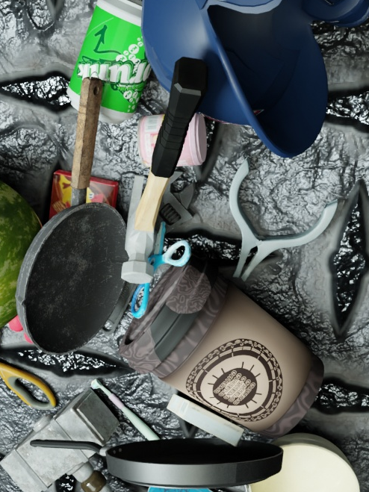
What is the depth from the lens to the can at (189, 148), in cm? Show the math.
Edge pixels: (138, 141), (206, 141)
True size across the line of sight ~ 8.6 cm
Size in pixels = 206 - 138 = 68 px
Focal length ~ 690 px
Depth = focal length * true size / size in pixels = 690 * 8.6 / 68 = 87.3 cm
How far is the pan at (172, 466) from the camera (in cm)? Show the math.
Edge pixels: (31, 445), (278, 445)
True size across the line of sight ~ 32.3 cm
Size in pixels = 278 - 31 = 247 px
Depth = focal length * true size / size in pixels = 690 * 32.3 / 247 = 90.2 cm
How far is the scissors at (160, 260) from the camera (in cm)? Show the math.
Edge pixels: (166, 223), (131, 314)
True size across the line of sight ~ 12.5 cm
Size in pixels = sqrt((166 - 131)**2 + (314 - 223)**2) = 97 px
Depth = focal length * true size / size in pixels = 690 * 12.5 / 97 = 88.9 cm
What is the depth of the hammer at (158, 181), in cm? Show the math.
Edge pixels: (194, 58), (131, 283)
True size across the line of sight ~ 25.9 cm
Size in pixels = sqrt((194 - 131)**2 + (283 - 58)**2) = 234 px
Depth = focal length * true size / size in pixels = 690 * 25.9 / 234 = 76.4 cm
